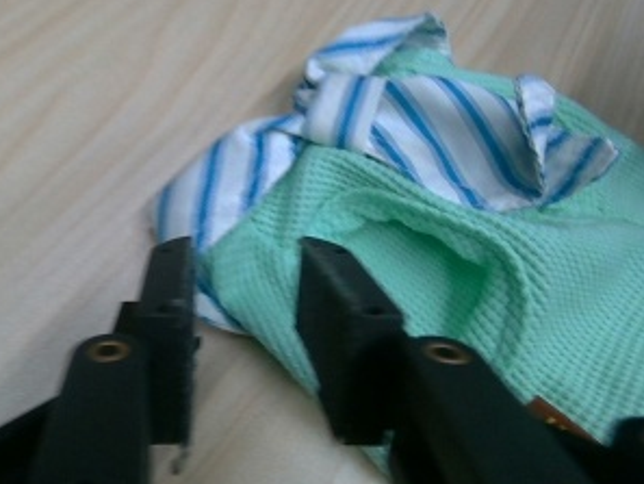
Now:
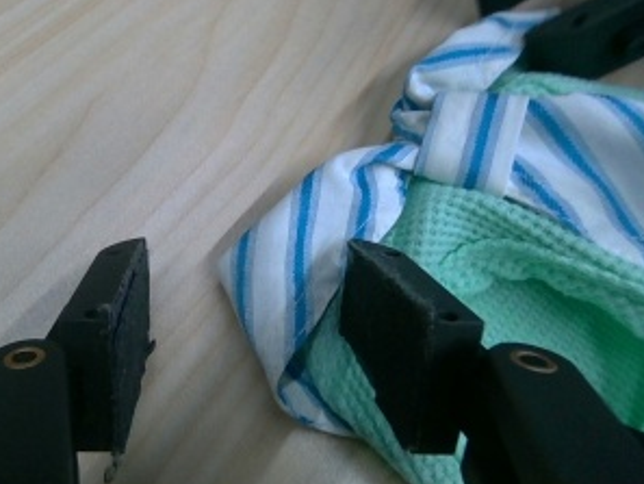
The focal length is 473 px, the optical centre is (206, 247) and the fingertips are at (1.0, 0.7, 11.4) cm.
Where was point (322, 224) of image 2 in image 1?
[225, 175]
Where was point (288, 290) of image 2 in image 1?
[194, 222]
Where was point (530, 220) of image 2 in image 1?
[380, 171]
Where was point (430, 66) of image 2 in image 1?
[325, 55]
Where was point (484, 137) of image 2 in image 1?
[351, 109]
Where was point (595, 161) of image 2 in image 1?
[431, 126]
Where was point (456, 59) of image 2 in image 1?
[345, 50]
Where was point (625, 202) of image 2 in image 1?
[452, 158]
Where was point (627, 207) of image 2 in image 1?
[453, 161]
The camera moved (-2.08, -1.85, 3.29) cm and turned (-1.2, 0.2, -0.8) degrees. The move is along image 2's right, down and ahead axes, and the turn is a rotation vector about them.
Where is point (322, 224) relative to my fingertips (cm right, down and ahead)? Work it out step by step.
Match in image 1: (225, 175)
Lens distortion: small
Without the rotation = (225, 175) rotated by (1.2, -0.2, 0.8) degrees = (224, 165)
Shift in x = 224 − 322 = -98 px
Pixels from centre = 224 − 206 = 18 px
Depth = (focal length × move right − pixels from centre × move ahead) / shift = (473 × (-2.08) − 18 × 3.29) / (-98) = (-983.84 − 59.22) / (-98) = -1043.06 / (-98) = 10.6 cm
Right of the camera = (x − centre x) × depth / focal length = (322 − 206) × 10.6 / 473 = 2.6 cm
Down from the camera = (y − centre y) × depth / focal length = (224 − 247) × 10.6 / 473 = -0.5 cm
From the fingertips = (right, down, depth) − fingertips = (2.6, -0.5, 10.6) − (1.0, 0.7, 11.4) = (1.6, -1.2, -0.8) cm
Would the fingertips close on that exact spot? maybe
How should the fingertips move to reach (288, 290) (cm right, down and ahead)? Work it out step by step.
Match in image 1: (194, 222)
Lens distortion: small
Without the rotation = (194, 222) rotated by (1.2, -0.2, 0.8) degrees = (193, 212)
Shift in x = 193 − 288 = -95 px
Pixels from centre = 193 − 206 = -13 px
Depth = (focal length × move right − pixels from centre × move ahead) / shift = (473 × (-2.08) − (-13) × 3.29) / (-95) = (-983.84 − (-42.77)) / (-95) = -941.07 / (-95) = 9.9 cm
Right of the camera = (x − centre x) × depth / focal length = (288 − 206) × 9.9 / 473 = 1.7 cm
Down from the camera = (y − centre y) × depth / focal length = (290 − 247) × 9.9 / 473 = 0.9 cm
From the fingertips = (right, down, depth) − fingertips = (1.7, 0.9, 9.9) − (1.0, 0.7, 11.4) = (0.7, 0.2, -1.5) cm
Would the fingertips close on that exact spot? yes
